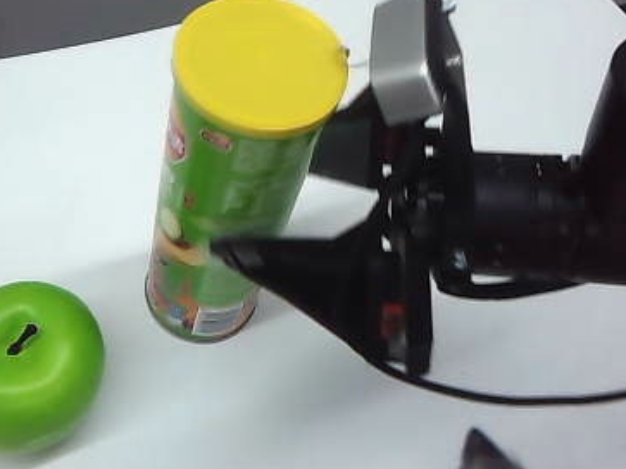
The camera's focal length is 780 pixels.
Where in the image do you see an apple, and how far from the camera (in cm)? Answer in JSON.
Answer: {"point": [19, 361], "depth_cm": 37}
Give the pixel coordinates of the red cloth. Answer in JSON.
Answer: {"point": null}
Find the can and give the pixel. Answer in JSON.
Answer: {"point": [230, 159]}
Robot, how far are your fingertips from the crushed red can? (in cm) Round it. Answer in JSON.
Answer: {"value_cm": null}
